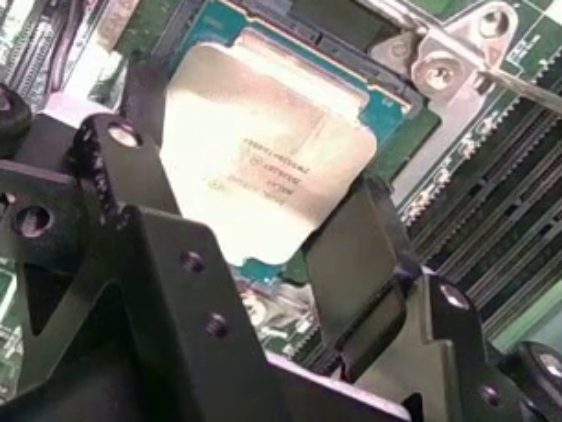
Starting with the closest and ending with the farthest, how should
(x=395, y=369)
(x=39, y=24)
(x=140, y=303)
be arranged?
(x=140, y=303), (x=395, y=369), (x=39, y=24)

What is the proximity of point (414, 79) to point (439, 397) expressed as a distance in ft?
0.230

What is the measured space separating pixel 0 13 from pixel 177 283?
0.082 m

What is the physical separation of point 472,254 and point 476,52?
0.169ft

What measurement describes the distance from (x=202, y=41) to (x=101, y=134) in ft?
0.117

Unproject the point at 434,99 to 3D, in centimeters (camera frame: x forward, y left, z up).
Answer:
(15.1, -3.1, 2.3)

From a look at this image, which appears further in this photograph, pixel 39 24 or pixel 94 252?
pixel 39 24

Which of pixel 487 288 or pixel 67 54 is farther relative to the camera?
pixel 487 288

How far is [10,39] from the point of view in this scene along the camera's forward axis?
0.448 feet

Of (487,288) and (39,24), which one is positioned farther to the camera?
(487,288)

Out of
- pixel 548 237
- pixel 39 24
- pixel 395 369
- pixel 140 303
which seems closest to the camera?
pixel 140 303

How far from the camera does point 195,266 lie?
87 millimetres

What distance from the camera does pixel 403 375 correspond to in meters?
0.108

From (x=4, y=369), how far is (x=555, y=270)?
0.142 meters

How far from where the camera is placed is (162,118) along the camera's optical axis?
0.126m

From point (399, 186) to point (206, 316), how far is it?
3.66 inches

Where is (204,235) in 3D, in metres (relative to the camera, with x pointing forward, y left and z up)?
(0.092, 0.010, -0.003)

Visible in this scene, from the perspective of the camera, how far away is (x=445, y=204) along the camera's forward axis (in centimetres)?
16.8

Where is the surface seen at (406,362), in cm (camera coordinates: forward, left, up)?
(11.1, -1.8, -2.2)

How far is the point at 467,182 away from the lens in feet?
0.544

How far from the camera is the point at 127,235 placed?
0.088 m

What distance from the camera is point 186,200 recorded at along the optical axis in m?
0.149

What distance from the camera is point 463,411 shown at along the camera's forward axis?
0.301 ft
